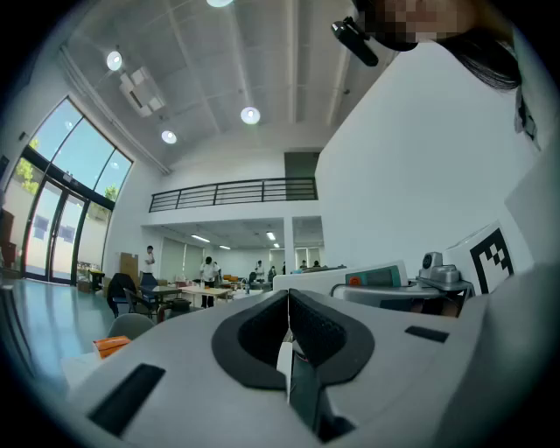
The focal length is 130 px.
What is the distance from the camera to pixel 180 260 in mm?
4701

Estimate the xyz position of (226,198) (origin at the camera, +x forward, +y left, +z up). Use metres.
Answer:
(3.710, 1.742, 0.769)

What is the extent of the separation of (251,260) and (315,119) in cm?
617.0

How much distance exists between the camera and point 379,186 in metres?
1.238

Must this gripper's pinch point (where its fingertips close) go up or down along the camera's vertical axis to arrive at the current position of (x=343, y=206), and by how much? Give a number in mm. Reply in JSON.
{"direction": "up", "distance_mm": 363}

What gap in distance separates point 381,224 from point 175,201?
5390 mm

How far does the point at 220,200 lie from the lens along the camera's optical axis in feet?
12.161

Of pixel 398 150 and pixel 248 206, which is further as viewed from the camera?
pixel 248 206

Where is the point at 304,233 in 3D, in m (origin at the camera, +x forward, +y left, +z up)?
(4.793, -0.737, -0.337)

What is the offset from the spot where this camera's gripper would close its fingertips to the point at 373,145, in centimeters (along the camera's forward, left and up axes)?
(113.0, -101.9, 96.7)

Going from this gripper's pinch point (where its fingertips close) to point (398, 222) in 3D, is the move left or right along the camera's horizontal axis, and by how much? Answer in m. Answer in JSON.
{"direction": "right", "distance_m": 1.032}

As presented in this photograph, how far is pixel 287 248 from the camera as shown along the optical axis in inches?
129.55

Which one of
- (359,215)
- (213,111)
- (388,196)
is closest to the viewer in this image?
(388,196)

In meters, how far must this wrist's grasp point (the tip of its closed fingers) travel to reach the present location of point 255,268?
5.939

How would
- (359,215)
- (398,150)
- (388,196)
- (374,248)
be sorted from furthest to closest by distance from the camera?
(359,215) > (374,248) > (388,196) > (398,150)

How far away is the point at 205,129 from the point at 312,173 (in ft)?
13.750

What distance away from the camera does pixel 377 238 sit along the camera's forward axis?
1298 mm

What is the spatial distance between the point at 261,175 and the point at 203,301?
416.8 cm

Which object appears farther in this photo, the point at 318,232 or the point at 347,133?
the point at 318,232

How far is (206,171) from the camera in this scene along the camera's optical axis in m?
4.041

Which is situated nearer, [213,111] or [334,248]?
[334,248]

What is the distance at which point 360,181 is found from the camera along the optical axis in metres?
1.591

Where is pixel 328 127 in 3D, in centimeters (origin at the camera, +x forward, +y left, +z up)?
(421.8, -165.0, 366.0)

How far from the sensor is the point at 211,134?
4.022 meters

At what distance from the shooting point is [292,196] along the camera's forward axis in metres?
3.788

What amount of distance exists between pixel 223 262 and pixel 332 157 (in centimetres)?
586.7

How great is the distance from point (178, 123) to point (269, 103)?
3232 mm
